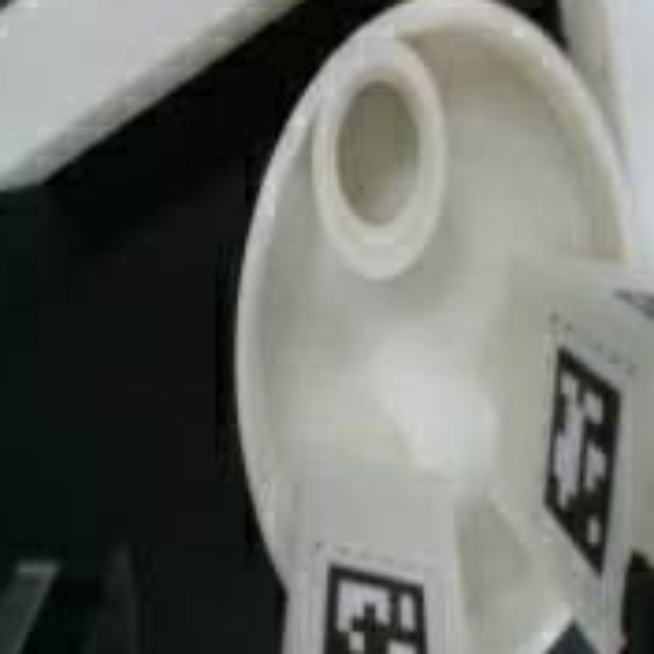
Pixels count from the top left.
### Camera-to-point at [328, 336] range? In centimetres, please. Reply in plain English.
Looking through the camera, the point at [328, 336] is about 17.1 centimeters away.

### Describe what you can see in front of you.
A rounded, shallow off-white container with a raised rim fills much of the view, with a ring-shaped or cup-like pale piece near its far end. Two pale fingers with black-and-white square markers reach in from the bottom and right. The surface to the left is very dark, and there are white objects along the top edges.

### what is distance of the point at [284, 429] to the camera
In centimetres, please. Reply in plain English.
The point at [284, 429] has a depth from the camera of 17.1 centimeters.

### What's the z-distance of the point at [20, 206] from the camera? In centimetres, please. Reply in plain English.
The z-distance from the camera to the point at [20, 206] is 18.0 centimeters.

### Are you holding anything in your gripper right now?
No, nothing can be seen held between the gripper's fingers.

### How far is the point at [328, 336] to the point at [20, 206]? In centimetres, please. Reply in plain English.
From the point at [328, 336] to the point at [20, 206] it is 9.6 centimeters.

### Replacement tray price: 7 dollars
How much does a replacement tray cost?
A replacement tray costs 7 dollars.

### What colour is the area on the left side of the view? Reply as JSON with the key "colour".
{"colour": "black"}

